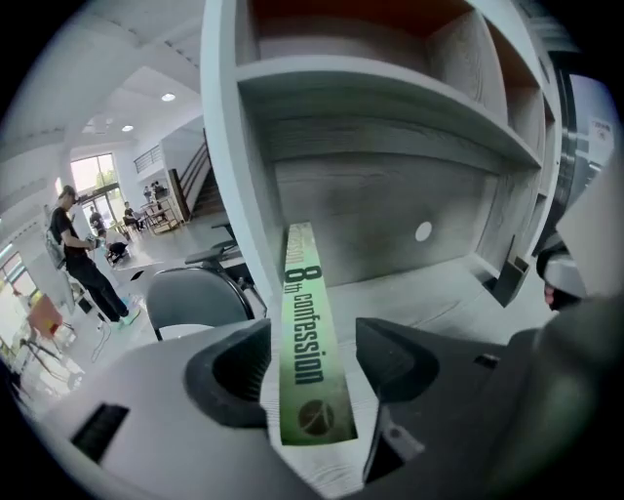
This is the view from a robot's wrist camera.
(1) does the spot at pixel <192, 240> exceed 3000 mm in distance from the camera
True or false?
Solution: false
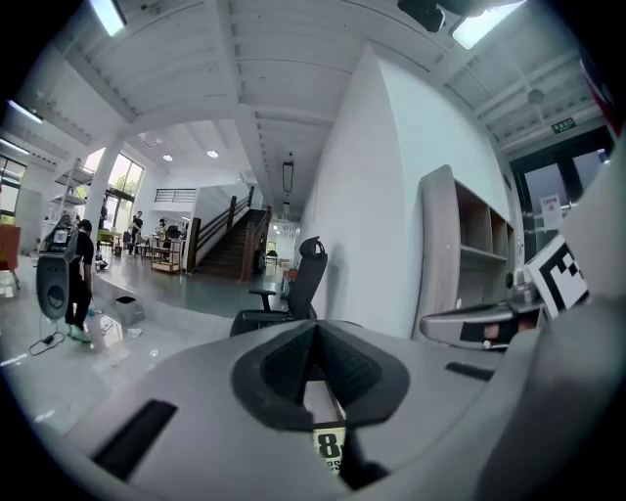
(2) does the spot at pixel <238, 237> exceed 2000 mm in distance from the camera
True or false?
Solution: true
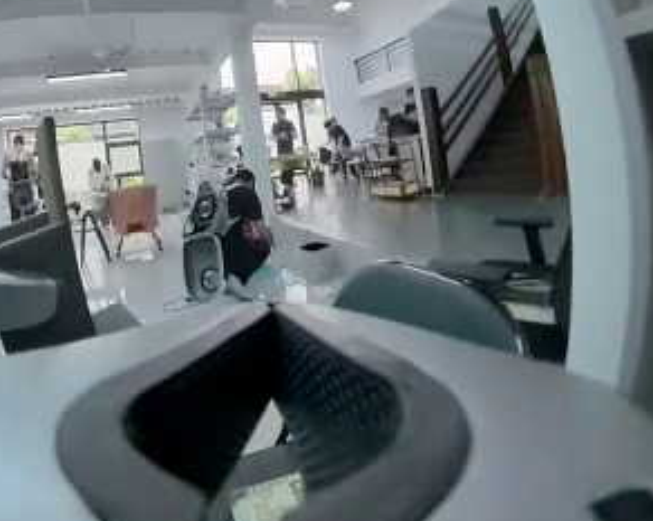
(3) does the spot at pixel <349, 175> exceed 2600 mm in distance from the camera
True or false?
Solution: true
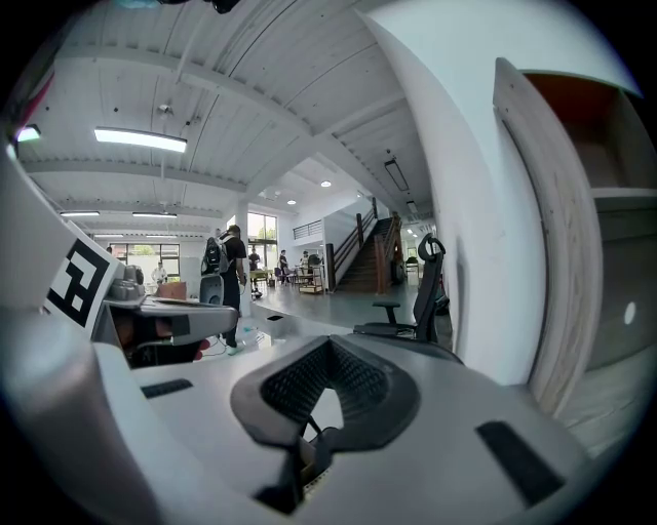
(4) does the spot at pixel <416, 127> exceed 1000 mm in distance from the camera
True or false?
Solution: true
